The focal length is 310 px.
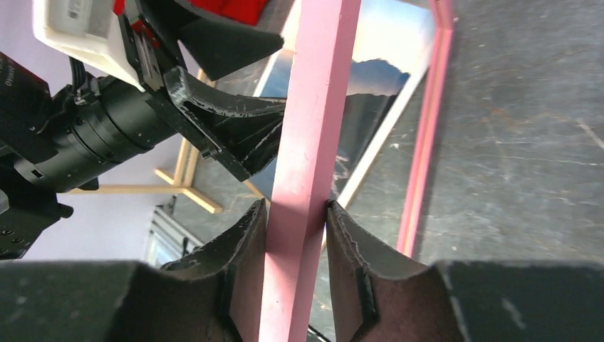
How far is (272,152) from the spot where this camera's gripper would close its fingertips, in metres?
0.09

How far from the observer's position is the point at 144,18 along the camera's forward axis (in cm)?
19.2

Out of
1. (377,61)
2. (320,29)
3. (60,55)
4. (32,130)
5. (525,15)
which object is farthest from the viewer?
(60,55)

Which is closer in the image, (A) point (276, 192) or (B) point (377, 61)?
(A) point (276, 192)

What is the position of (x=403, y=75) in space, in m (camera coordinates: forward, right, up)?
(0.446, 0.150, 0.140)

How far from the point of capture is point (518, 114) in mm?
362

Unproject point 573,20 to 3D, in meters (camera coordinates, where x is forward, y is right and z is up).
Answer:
(0.336, 0.300, 0.166)

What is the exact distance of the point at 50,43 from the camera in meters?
0.14

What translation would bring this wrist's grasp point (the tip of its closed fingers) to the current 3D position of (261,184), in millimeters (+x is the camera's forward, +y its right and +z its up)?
(460, -76, -8)

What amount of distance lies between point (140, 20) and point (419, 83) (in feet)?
1.19

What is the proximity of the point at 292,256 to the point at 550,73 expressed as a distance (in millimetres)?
387

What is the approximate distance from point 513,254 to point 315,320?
1.039 ft

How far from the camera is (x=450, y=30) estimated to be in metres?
0.41

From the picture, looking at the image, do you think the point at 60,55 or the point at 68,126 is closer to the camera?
the point at 68,126

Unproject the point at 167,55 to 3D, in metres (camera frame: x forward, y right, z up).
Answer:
(0.211, -0.091, 0.081)

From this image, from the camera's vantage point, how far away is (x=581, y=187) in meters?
0.33

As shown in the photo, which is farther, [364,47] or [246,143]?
[364,47]

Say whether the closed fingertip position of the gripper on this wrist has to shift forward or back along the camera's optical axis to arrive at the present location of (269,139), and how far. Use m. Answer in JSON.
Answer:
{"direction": "forward", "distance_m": 0.077}

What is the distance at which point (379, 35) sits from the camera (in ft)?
1.54

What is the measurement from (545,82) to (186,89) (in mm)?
392

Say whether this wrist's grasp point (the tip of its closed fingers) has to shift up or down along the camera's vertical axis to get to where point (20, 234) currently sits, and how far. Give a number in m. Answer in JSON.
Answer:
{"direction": "down", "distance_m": 0.028}

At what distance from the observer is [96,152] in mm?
210

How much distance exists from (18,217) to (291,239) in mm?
202

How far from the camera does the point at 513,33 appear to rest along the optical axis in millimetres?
368

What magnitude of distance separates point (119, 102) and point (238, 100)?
3.14 inches

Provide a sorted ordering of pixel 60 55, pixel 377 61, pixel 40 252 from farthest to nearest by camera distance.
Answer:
1. pixel 40 252
2. pixel 60 55
3. pixel 377 61

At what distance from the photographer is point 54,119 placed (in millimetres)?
200
